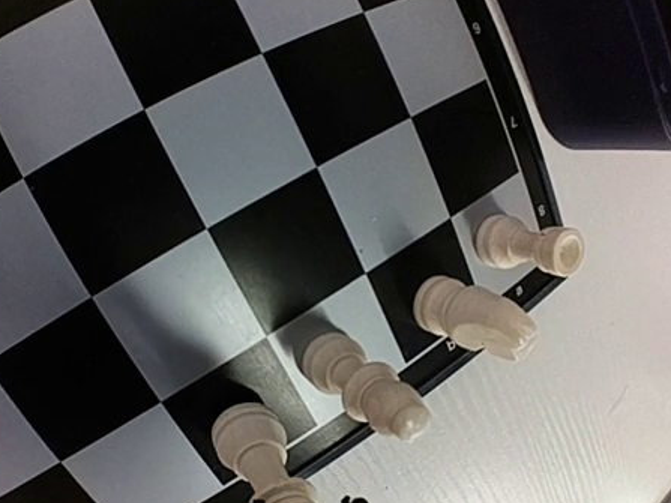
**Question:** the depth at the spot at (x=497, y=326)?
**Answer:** 12 cm

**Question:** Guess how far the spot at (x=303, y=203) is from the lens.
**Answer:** 13 cm

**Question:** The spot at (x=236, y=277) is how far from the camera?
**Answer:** 12 cm

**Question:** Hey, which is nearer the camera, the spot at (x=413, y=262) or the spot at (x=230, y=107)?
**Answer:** the spot at (x=230, y=107)

